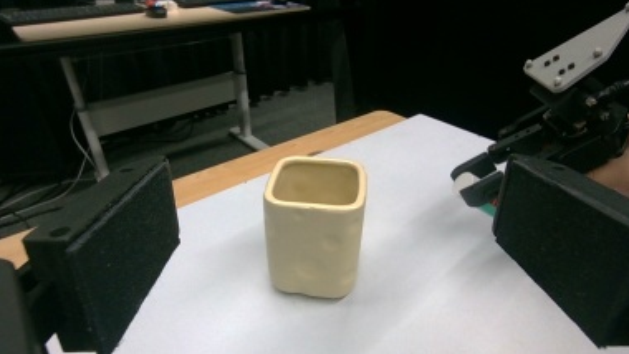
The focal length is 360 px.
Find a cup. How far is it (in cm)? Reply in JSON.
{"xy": [315, 227], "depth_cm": 28.4}
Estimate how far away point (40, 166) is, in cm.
156.8
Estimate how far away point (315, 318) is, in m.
0.320
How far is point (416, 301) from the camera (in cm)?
33.4
